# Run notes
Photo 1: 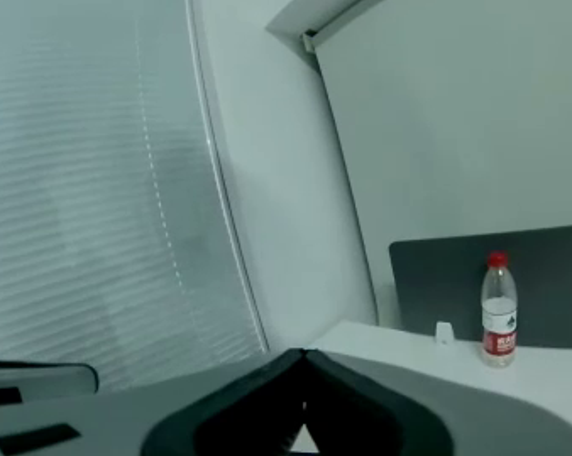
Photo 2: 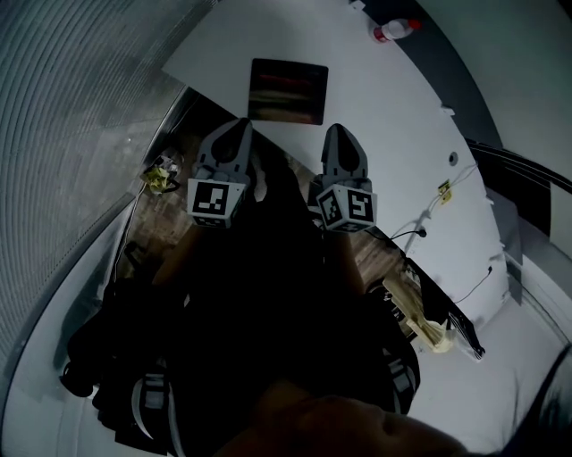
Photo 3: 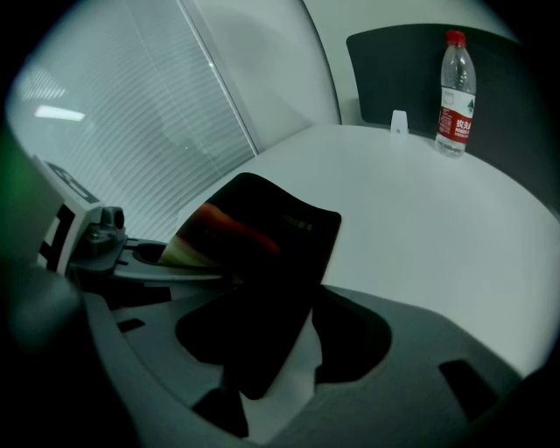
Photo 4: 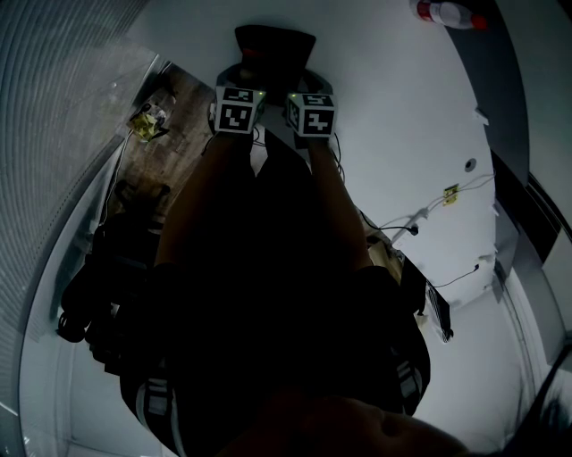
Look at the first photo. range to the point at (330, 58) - 74.1 centimeters
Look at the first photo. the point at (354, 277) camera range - 84.8 centimeters
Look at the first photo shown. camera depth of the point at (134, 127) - 50.8 centimeters
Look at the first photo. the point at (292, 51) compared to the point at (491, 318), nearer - The point at (491, 318)
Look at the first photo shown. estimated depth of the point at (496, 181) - 47.5 centimeters
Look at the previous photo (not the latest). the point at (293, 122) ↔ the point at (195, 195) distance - 45.8 centimeters
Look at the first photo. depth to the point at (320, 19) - 71.2 centimeters
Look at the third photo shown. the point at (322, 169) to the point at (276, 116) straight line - 34.0 centimeters
